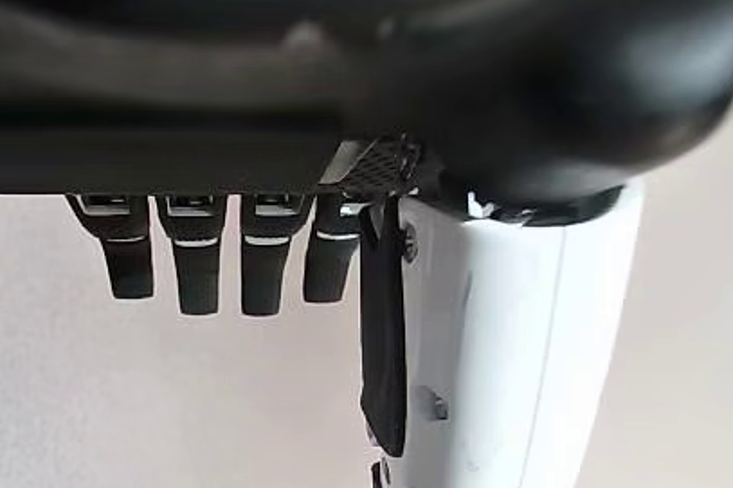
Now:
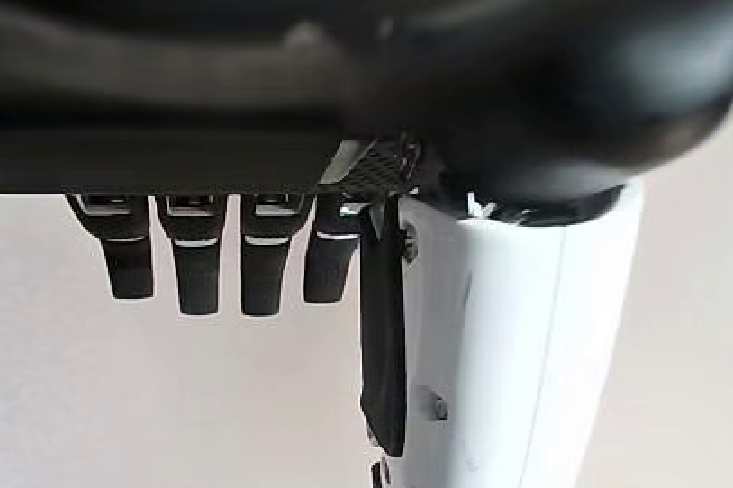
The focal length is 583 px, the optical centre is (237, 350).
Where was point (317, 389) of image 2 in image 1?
[339, 437]
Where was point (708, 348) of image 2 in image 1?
out of view
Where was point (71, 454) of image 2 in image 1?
[81, 487]
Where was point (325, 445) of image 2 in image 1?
out of view
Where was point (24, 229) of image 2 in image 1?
[52, 252]
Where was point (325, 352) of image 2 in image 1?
[348, 398]
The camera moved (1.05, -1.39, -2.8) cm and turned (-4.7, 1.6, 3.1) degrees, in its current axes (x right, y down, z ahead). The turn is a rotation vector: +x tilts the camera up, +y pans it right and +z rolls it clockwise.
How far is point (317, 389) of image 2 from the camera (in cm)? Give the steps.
In image 1: (339, 437)
Lens distortion: small
Without the rotation = (339, 437) rotated by (4.7, -1.6, -3.1) degrees = (325, 383)
Disparity in x = 325 − 317 = 8 px, too small to triangulate
Estimated depth ≈ 117.7 cm
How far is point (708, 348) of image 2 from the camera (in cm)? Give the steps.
In image 1: out of view, so can't triangulate
Estimated depth ≈ 115.0 cm
